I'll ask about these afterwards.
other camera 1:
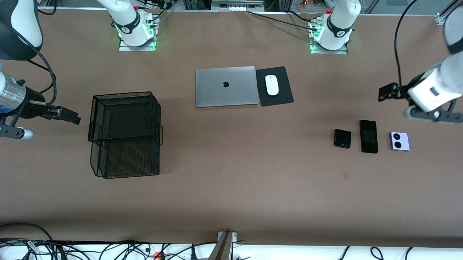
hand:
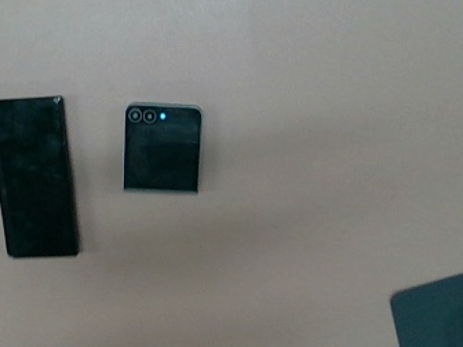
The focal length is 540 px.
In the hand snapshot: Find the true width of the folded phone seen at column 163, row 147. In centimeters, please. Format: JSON {"value_cm": 7.0}
